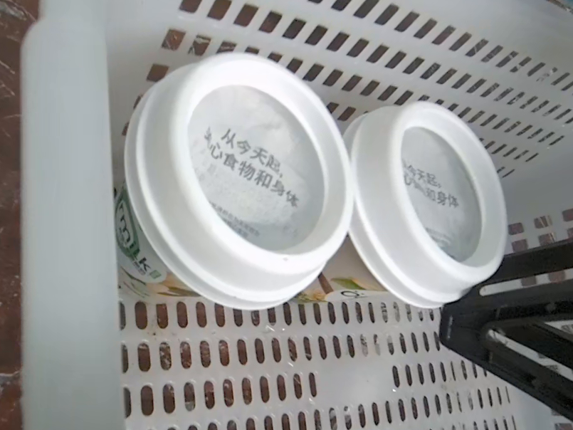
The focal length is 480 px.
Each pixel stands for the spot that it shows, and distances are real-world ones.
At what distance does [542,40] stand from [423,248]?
0.393ft

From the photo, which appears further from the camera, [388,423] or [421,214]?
[388,423]

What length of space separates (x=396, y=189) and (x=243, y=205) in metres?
0.058

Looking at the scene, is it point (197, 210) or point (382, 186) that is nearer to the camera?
point (197, 210)

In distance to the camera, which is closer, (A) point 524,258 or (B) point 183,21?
(B) point 183,21

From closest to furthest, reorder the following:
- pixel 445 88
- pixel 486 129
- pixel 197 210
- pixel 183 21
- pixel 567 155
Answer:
pixel 197 210 < pixel 183 21 < pixel 445 88 < pixel 486 129 < pixel 567 155

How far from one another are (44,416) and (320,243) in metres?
0.093

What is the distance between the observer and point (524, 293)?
18.9 cm

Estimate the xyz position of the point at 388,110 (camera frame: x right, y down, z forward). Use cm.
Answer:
(3.3, -3.4, 19.1)

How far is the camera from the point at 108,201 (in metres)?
0.085

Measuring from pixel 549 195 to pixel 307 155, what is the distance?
239 millimetres

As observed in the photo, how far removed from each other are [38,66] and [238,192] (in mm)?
68

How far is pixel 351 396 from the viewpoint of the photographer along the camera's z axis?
0.247m

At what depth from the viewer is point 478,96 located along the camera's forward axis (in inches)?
10.33

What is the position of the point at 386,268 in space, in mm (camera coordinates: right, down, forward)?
(31, 17, 176)

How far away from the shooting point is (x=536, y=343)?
0.751 feet

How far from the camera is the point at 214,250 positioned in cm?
12.5

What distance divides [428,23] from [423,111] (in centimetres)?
3.4

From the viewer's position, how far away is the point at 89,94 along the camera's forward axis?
8.9cm

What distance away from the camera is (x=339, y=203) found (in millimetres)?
155

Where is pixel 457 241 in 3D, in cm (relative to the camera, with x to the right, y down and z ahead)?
(5.8, 1.0, 19.8)

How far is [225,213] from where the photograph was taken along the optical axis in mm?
131

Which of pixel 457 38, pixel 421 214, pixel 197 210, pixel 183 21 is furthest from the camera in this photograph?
pixel 457 38
